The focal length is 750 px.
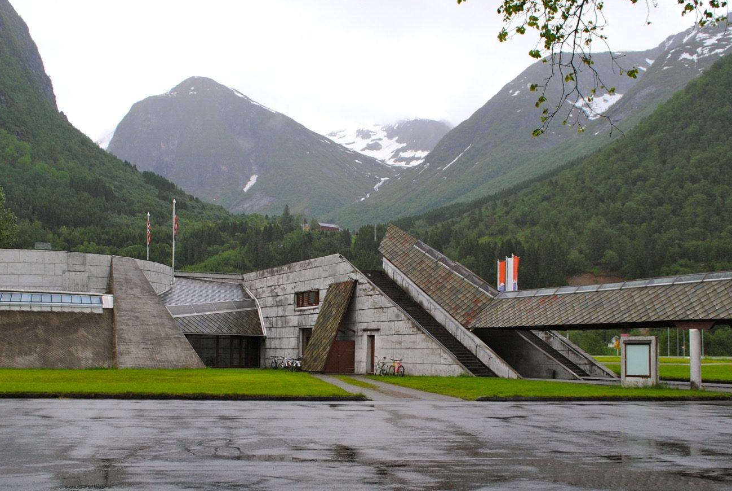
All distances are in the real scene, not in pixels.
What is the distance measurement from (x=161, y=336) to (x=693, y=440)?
3398 centimetres

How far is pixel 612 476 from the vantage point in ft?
30.9

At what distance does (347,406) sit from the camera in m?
19.9

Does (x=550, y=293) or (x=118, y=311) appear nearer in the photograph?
(x=550, y=293)

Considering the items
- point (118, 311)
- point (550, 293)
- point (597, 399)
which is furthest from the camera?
point (118, 311)

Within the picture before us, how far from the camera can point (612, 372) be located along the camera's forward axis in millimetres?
37124

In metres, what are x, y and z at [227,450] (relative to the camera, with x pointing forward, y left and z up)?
(11.19, 2.10, -3.10)

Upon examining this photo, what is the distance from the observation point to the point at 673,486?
344 inches

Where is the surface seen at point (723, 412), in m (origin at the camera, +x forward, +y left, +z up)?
(19.56, -9.29, -4.36)

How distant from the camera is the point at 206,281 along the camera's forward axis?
56405 mm

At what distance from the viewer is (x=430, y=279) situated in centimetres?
4028

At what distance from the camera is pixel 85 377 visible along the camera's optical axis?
97.6ft

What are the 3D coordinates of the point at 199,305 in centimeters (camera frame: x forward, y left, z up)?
(5087, 1139, -412)

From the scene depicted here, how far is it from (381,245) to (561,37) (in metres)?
35.3

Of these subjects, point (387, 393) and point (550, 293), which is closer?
point (387, 393)

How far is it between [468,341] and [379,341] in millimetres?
5118

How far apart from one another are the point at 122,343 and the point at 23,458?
31491 mm

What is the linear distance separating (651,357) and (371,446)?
19202 millimetres

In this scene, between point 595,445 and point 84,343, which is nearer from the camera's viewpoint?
point 595,445

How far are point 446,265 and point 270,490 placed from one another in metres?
33.1

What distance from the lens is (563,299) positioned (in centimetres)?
3412

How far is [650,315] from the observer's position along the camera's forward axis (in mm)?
29773

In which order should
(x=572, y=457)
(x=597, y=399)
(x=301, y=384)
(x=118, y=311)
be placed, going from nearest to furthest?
1. (x=572, y=457)
2. (x=597, y=399)
3. (x=301, y=384)
4. (x=118, y=311)
